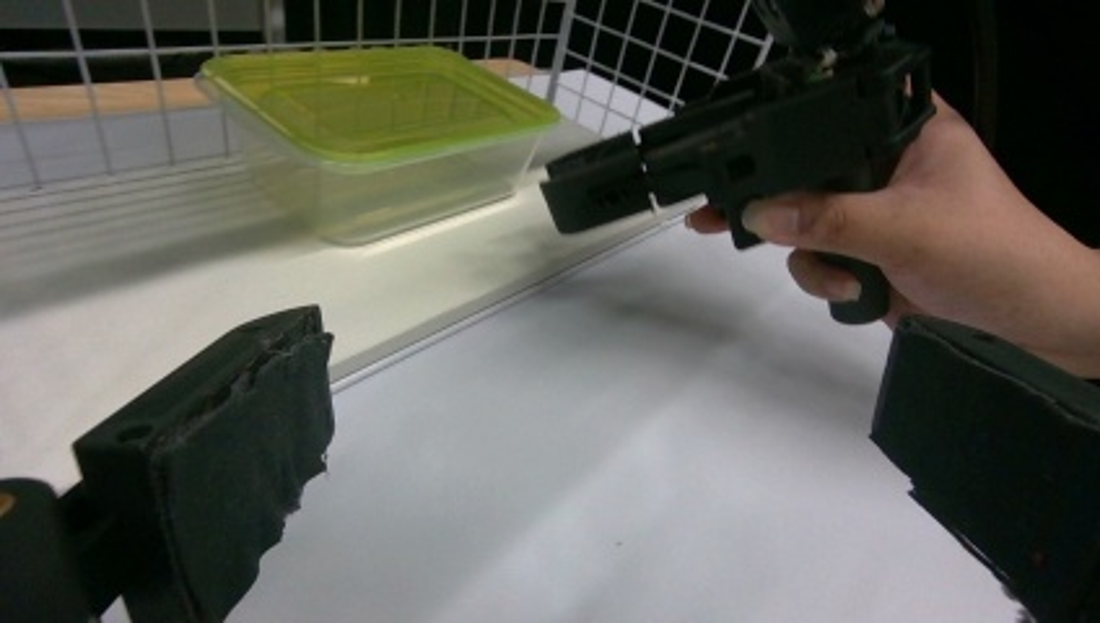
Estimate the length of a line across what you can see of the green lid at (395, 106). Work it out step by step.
True size: about 14.9 cm
Opposite edges: (241, 112), (541, 101)
Size in pixels = sqrt((541 - 241)^2 + (112 - 101)^2) = 300 px
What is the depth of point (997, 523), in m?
0.071
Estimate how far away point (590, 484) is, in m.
0.202
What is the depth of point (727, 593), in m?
0.181
